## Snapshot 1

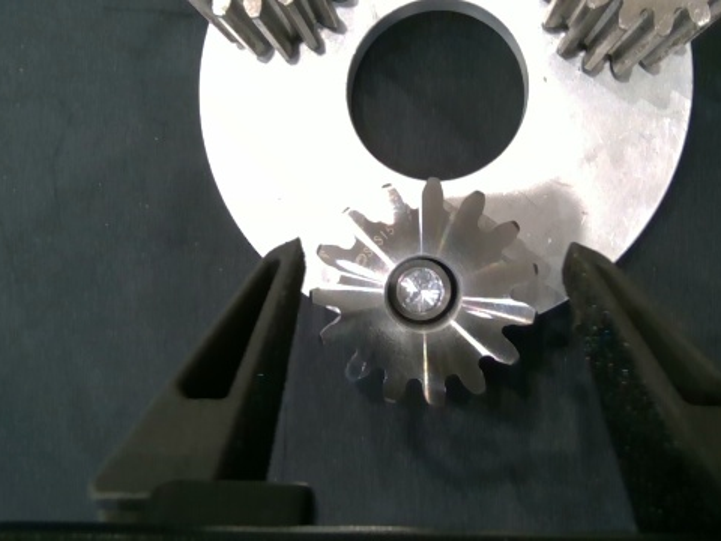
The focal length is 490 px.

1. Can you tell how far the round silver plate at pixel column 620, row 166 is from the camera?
The depth is 127 millimetres.
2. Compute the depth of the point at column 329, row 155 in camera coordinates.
Estimated at 139 millimetres.
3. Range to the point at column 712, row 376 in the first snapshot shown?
Roughly 79 millimetres from the viewpoint.
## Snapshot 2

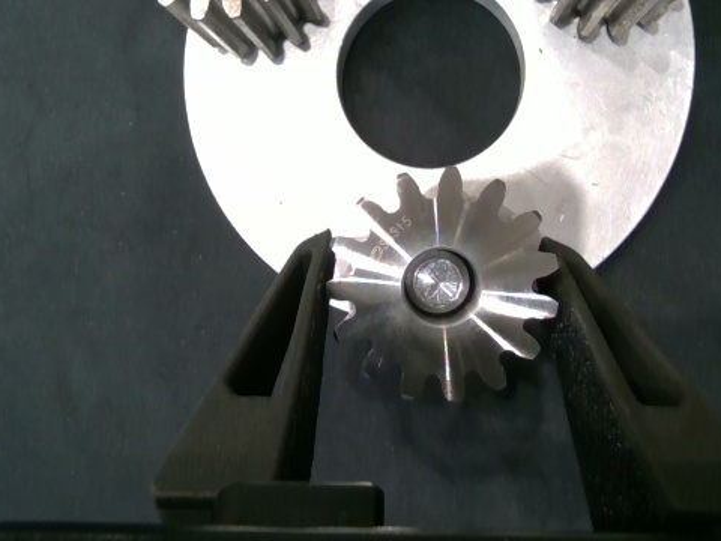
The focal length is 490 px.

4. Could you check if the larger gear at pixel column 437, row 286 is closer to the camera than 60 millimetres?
no
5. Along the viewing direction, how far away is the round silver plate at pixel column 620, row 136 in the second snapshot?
Depth: 123 millimetres.
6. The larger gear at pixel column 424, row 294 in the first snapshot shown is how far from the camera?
104 millimetres.
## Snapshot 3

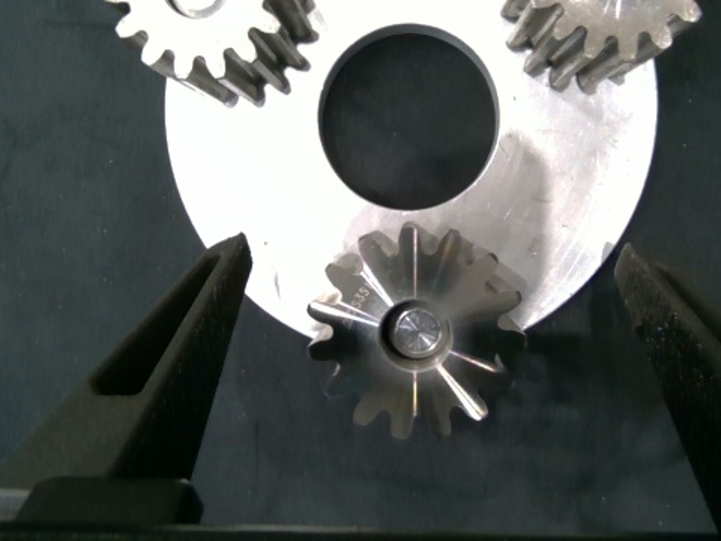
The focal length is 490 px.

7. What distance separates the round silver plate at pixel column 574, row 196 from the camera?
The camera is 132 millimetres from the round silver plate at pixel column 574, row 196.
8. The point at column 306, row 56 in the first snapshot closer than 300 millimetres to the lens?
yes
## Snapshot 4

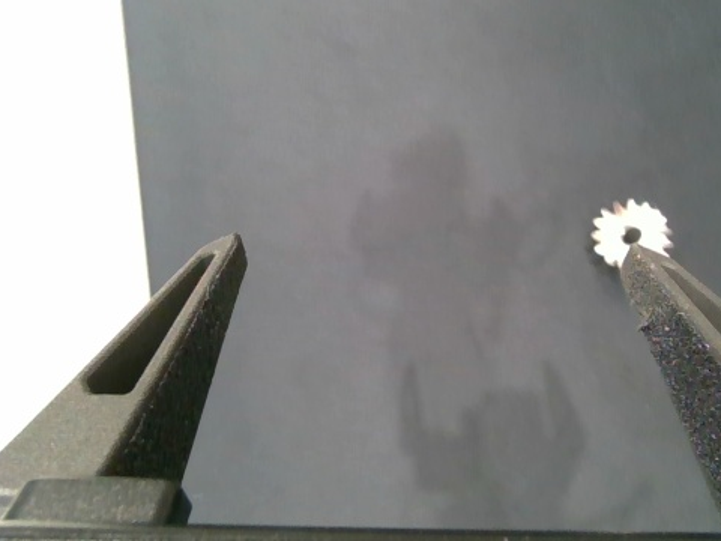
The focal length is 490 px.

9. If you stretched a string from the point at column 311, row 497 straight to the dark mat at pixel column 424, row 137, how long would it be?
Close to 309 millimetres.
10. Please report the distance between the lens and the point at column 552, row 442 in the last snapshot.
344 millimetres.
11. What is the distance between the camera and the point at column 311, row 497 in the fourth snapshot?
It's about 384 millimetres away.
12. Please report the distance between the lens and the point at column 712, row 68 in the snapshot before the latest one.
The camera is 133 millimetres from the point at column 712, row 68 in the snapshot before the latest one.
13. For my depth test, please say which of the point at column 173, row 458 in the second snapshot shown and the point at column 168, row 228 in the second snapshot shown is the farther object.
Looks like the point at column 168, row 228 in the second snapshot shown.
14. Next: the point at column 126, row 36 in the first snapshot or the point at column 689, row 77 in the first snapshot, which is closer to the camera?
The point at column 689, row 77 in the first snapshot is closer.
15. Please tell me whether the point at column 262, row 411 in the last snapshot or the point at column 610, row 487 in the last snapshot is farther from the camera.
The point at column 262, row 411 in the last snapshot is farther.
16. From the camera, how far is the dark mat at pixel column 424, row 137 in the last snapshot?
Estimated at 419 millimetres.
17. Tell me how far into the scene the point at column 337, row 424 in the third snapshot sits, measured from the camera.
About 156 millimetres from the camera.
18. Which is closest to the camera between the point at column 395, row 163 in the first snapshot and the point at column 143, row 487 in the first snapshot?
the point at column 143, row 487 in the first snapshot
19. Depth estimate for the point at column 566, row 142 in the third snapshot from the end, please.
125 millimetres or so.
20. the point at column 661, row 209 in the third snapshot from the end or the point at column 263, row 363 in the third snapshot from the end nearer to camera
Looks like the point at column 263, row 363 in the third snapshot from the end.
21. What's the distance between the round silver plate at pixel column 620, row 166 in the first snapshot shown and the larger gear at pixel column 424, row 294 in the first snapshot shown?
Just about 70 millimetres.
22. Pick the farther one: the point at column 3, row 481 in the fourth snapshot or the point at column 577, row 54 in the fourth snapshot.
The point at column 577, row 54 in the fourth snapshot is the more distant one.
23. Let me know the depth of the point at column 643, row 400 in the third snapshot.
147 millimetres or so.
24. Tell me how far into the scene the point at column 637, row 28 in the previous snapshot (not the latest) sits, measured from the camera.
Close to 103 millimetres.
